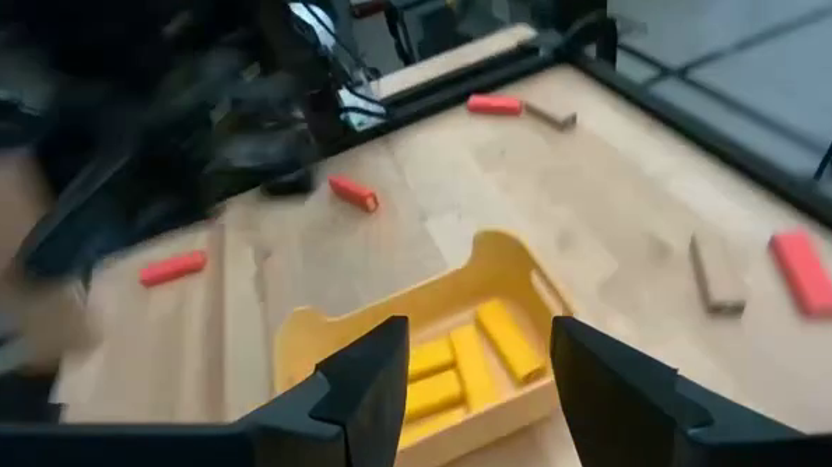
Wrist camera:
Do you know how far the fingertips are from the yellow tray at (502,274)? Reply in plain English. Distance from the claw tips to the yellow tray at (502,274) is estimated at 272 mm.
Looking at this photo, what's the depth of the red block at (817,294)? Reply in plain English. Looking through the camera, the red block at (817,294) is about 328 mm away.
Is the red block at (817,294) on the gripper's right or left side? Reply in plain English. To reach the red block at (817,294), the hand has to go right.
The yellow block at (525,362): how far in front of the fingers, along the direction the hand points? Reply in plain English. The approach-axis offset between the TCP and the yellow block at (525,362) is 194 mm.
Looking at the image, does the yellow block at (525,362) sit to the right of the end effector? yep
